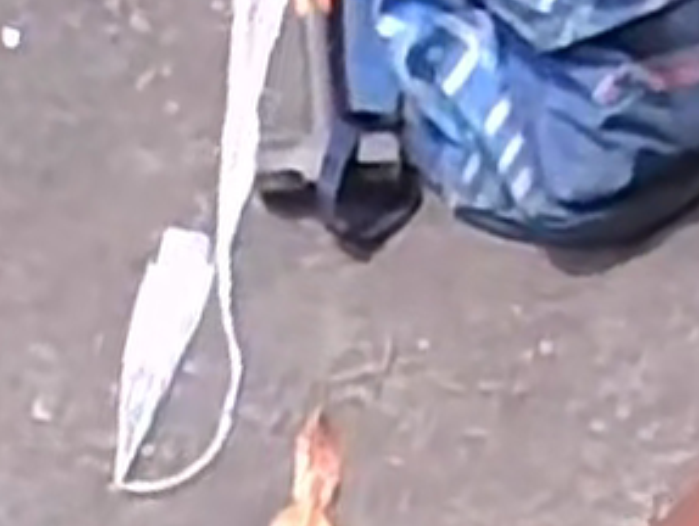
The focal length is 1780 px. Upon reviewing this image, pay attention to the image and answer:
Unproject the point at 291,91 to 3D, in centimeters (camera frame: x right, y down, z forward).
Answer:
(-5.3, -15.6, 162.4)

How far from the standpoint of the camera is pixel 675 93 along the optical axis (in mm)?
1520

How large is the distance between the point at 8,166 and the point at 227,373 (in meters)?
0.279

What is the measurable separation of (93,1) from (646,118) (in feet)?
1.793

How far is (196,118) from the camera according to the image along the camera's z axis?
64.10 inches

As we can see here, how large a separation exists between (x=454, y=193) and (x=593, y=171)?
13.0 cm

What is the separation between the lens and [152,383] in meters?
1.549

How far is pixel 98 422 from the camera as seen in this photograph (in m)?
1.536

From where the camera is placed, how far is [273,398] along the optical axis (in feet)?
5.057

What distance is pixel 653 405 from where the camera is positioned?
151.9 centimetres

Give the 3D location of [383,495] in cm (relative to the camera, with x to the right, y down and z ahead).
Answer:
(2.9, 19.5, 150.8)

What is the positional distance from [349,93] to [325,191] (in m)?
0.097

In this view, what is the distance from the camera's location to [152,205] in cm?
160.4

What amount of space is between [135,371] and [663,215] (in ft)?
1.568

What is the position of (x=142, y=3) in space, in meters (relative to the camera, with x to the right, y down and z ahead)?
(-0.196, -0.247, 1.711)

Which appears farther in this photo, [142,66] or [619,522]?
[142,66]

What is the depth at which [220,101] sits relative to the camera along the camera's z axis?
5.398 feet

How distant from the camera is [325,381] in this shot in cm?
154.4

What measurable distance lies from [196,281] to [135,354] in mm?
82
